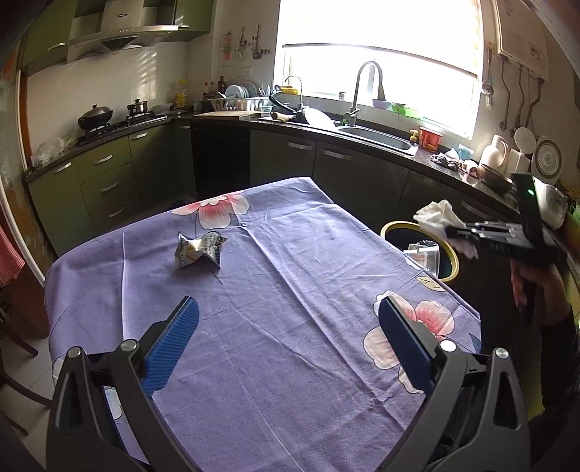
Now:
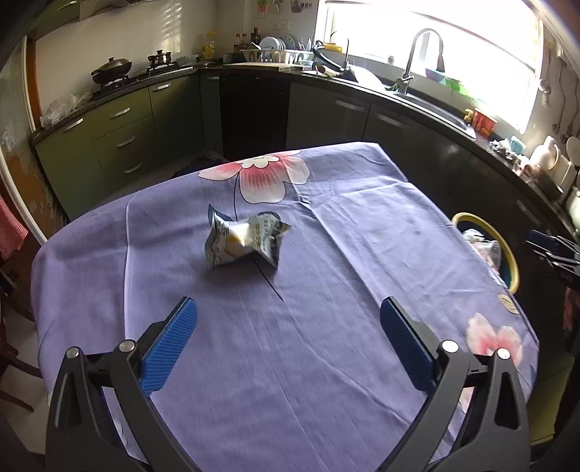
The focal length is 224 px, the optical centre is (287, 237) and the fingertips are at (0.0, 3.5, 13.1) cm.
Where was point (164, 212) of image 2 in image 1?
[148, 236]
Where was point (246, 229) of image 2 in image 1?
[199, 242]
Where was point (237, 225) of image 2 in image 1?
[194, 240]
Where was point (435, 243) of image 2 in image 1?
[349, 244]
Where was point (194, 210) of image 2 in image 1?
[169, 235]
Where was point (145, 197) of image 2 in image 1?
[135, 227]
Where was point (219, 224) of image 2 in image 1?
[182, 240]
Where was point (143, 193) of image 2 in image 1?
[133, 225]
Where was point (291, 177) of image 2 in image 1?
[235, 209]
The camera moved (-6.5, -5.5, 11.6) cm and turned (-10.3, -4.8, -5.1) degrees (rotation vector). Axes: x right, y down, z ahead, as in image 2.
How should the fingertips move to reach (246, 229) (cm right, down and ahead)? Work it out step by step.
In image 1: (199, 242)
Lens distortion: small
Without the rotation = (199, 242) rotated by (10.3, 4.8, 5.1) degrees = (221, 195)
Disparity in y = 195 - 229 = -34 px
Pixels from centre = 195 - 237 = -42 px
Depth = (focal length * move down - pixels from centre * move ahead) / disparity = (224 * (-5.5) - (-42) * 11.6) / (-34) = (-1232 - (-487.2)) / (-34) = -744.8 / (-34) = 21.9 cm
Right of the camera = (x - centre x) * depth / focal length = (246 - 287) * 21.9 / 224 = -4.0 cm
Down from the camera = (y - centre y) * depth / focal length = (229 - 237) * 21.9 / 224 = -0.8 cm
From the fingertips = (right, down, depth) - fingertips = (-4.0, -0.8, 21.9) - (0.0, 3.5, 13.1) = (-4.0, -4.3, 8.8) cm
Would closing now pinch that exact spot? no
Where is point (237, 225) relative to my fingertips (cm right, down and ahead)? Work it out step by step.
In image 1: (194, 240)
Lens distortion: small
Without the rotation = (194, 240) rotated by (10.3, 4.8, 5.1) degrees = (216, 193)
Disparity in y = 193 - 225 = -32 px
Pixels from centre = 193 - 237 = -44 px
Depth = (focal length * move down - pixels from centre * move ahead) / disparity = (224 * (-5.5) - (-44) * 11.6) / (-32) = (-1232 - (-510.4)) / (-32) = -721.6 / (-32) = 22.6 cm
Right of the camera = (x - centre x) * depth / focal length = (237 - 287) * 22.6 / 224 = -5.0 cm
Down from the camera = (y - centre y) * depth / focal length = (225 - 237) * 22.6 / 224 = -1.2 cm
From the fingertips = (right, down, depth) - fingertips = (-5.0, -1.2, 22.6) - (0.0, 3.5, 13.1) = (-5.0, -4.7, 9.5) cm
Would closing now pinch that exact spot? no
